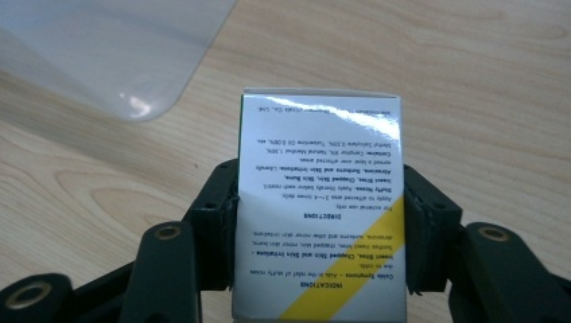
[request] Is the point at [554, 154] less than 25 cm from the camera? Yes or no?
[reply] Yes.
[request] How distant is the point at [88, 120] from the point at [554, 154]? Tell me briefly.
[reply] Best guess: 29.4 cm.
[request] Please identify which of the point at [414, 265] and the point at [88, 120] is nearest the camera. Tell me briefly.
[reply] I'd say the point at [414, 265].
